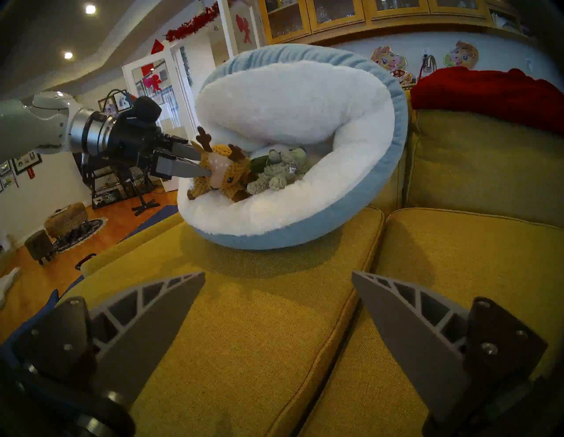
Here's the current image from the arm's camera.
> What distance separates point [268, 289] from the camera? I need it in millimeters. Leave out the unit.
329
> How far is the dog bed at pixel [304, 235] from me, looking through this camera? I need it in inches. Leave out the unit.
12.7
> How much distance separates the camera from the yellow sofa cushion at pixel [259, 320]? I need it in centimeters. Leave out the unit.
28.6
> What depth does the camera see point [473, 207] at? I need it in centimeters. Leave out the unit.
40.9
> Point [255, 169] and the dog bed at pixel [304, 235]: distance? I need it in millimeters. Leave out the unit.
185
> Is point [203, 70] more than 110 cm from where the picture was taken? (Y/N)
Y
